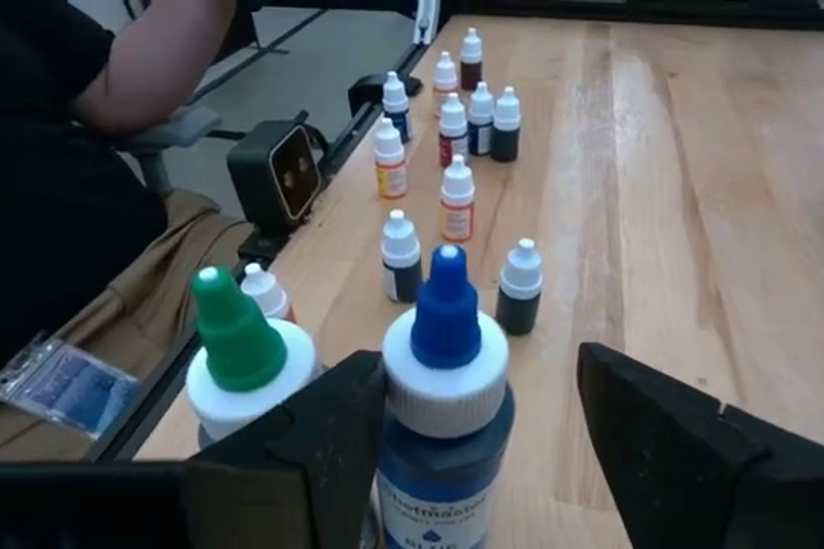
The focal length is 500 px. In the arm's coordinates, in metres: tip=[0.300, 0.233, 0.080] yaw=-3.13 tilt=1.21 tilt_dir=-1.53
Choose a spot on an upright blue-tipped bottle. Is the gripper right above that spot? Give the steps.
Upright blue-tipped bottle: at (447, 388)
Going straight down, the gripper lands at: (483, 361)
Offset right in the image ~ -0.008 m
Offset up in the image ~ -0.011 m
Image right, in the arm's axes = (cos(yaw), sin(yaw)) = (cos(-3.13), sin(-3.13)) = (-1.000, -0.012)
Image up, in the arm's axes = (-sin(yaw), cos(yaw)) = (0.012, -1.000)
Move = offset right * image right + offset up * image up = -0.008 * (-1.000, -0.012) + (-0.011) * (0.012, -1.000) = (0.008, 0.011) m
Goal = tip + move = (0.300, 0.233) + (0.008, 0.011) = (0.308, 0.244) m
Length of the move = sqrt(0.008**2 + 0.011**2) = 0.014 m
Lined up (within 0.02 m)? 0.014 < 0.02, so yes
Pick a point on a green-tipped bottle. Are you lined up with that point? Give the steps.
Green-tipped bottle: at (237, 354)
Going straight down, the gripper lands at: (483, 361)
Offset right in the image ~ -0.047 m
Offset up in the image ~ -0.009 m
Image right, in the arm's axes = (cos(yaw), sin(yaw)) = (cos(-3.13), sin(-3.13)) = (-1.000, -0.012)
Image up, in the arm's axes = (-sin(yaw), cos(yaw)) = (0.012, -1.000)
Move = offset right * image right + offset up * image up = -0.047 * (-1.000, -0.012) + (-0.009) * (0.012, -1.000) = (0.047, 0.010) m
Goal = tip + move = (0.300, 0.233) + (0.047, 0.010) = (0.347, 0.243) m
Length of the move = sqrt(0.047**2 + 0.010**2) = 0.048 m
Lined up (within 0.02 m)? 0.048 >= 0.02, so no
